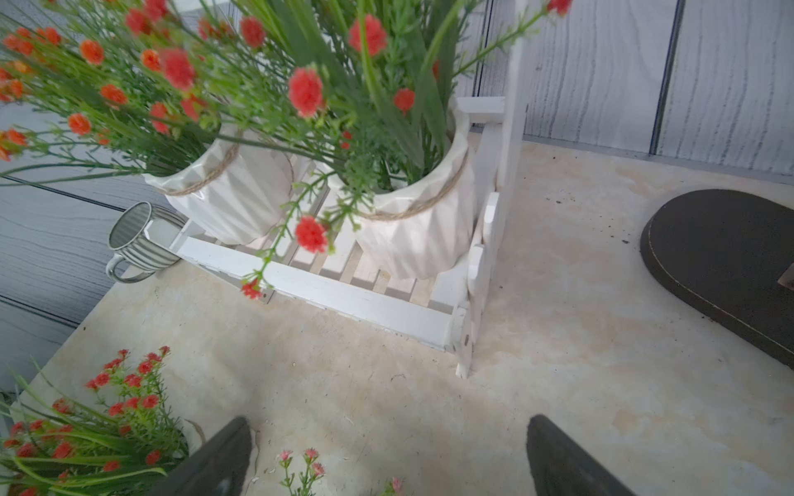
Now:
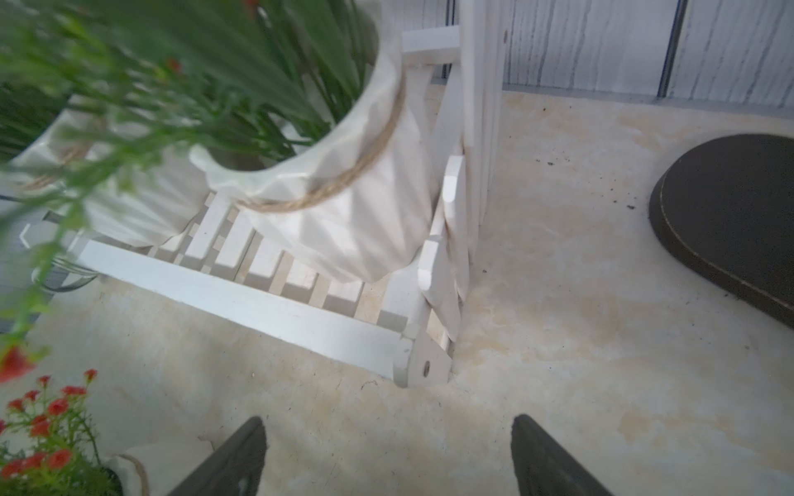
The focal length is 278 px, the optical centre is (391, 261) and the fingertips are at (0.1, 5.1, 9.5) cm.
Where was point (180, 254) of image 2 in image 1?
[267, 251]
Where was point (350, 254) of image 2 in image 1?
[419, 253]
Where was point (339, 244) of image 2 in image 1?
[414, 245]
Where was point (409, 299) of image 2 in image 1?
[453, 292]
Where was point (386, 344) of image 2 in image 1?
[439, 322]
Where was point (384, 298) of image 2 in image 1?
[432, 291]
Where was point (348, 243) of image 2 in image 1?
[420, 244]
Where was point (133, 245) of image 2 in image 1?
[225, 242]
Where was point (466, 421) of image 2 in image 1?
[482, 412]
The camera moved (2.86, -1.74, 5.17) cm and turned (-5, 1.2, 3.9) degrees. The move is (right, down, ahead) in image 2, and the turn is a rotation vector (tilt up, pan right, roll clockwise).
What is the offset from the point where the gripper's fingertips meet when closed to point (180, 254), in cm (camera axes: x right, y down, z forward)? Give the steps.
Match in image 1: (267, 251)
Lens distortion: small
With the camera's turn undone = (267, 251) rotated by (5, -1.2, -3.9) degrees = (258, 235)
Shift in x = 258 - 180 = 78 px
Pixels from centre = 258 - 391 = -133 px
Depth = (focal length * move right - pixels from centre * move ahead) / shift = (278 * 2.86 - (-133) * 5.17) / 78 = (795.08 - (-687.61)) / 78 = 1482.69 / 78 = 19.0 cm
Right of the camera = (x - centre x) * depth / focal length = (180 - 391) * 19.0 / 278 = -14.4 cm
Down from the camera = (y - centre y) * depth / focal length = (254 - 261) * 19.0 / 278 = -0.5 cm
From the fingertips = (right, down, depth) - fingertips = (-14.4, -0.5, 19.0) - (0.1, 5.1, 9.5) = (-14.5, -5.6, 9.5) cm
Between the fingers? no
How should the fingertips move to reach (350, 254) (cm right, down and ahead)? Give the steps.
Match in image 1: (419, 253)
Lens distortion: small
With the camera's turn undone = (419, 253) rotated by (5, -1.2, -3.9) degrees = (412, 227)
Shift in x = 412 - 350 = 62 px
Pixels from centre = 412 - 391 = 21 px
Depth = (focal length * move right - pixels from centre * move ahead) / shift = (278 * 2.86 - 21 * 5.17) / 62 = (795.08 - 108.57) / 62 = 686.51 / 62 = 11.1 cm
Right of the camera = (x - centre x) * depth / focal length = (350 - 391) * 11.1 / 278 = -1.6 cm
Down from the camera = (y - centre y) * depth / focal length = (254 - 261) * 11.1 / 278 = -0.3 cm
From the fingertips = (right, down, depth) - fingertips = (-1.6, -0.3, 11.1) - (0.1, 5.1, 9.5) = (-1.7, -5.4, 1.6) cm
Between the fingers? no
